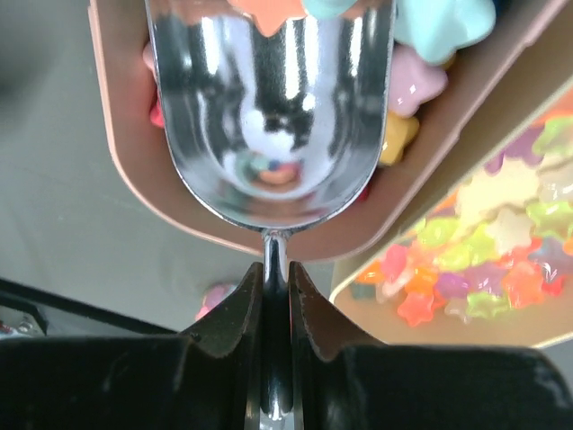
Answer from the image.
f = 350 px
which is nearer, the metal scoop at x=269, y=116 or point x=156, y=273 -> metal scoop at x=269, y=116
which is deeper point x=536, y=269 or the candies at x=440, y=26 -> point x=536, y=269
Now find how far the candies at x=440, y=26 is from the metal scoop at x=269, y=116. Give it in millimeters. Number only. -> 49
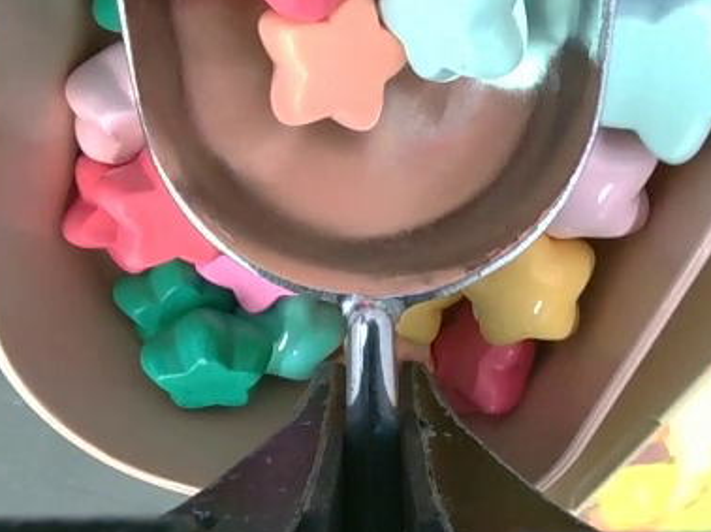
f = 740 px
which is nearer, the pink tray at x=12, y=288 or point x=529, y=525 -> point x=529, y=525
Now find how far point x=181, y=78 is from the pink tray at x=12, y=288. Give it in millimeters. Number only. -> 46
